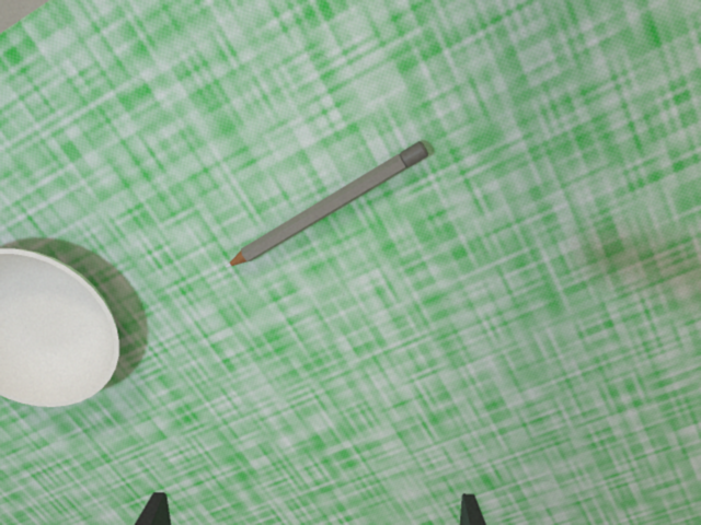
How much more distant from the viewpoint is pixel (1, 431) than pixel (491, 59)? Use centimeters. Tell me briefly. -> Close to 12.2 centimetres.
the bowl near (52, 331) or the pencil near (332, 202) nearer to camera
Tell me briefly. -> I'd say the pencil.
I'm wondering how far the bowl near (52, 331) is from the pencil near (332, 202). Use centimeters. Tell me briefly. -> Just about 19.7 centimetres.
